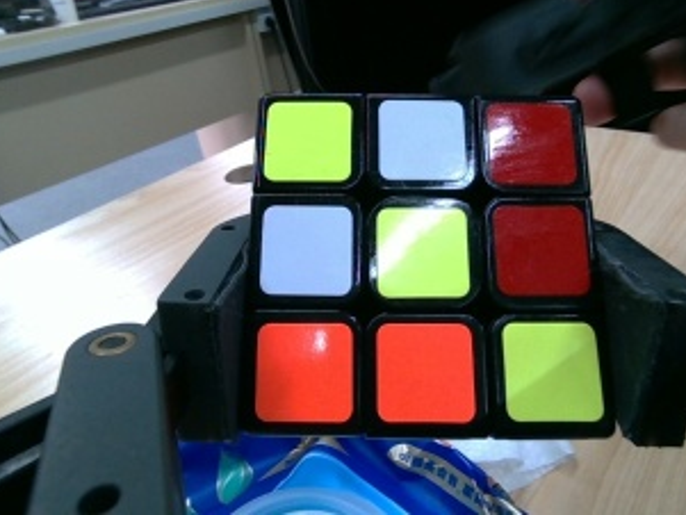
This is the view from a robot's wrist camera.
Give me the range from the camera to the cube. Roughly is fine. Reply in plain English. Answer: Close to 8 cm.
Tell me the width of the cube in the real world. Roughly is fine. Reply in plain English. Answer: 6 cm wide.
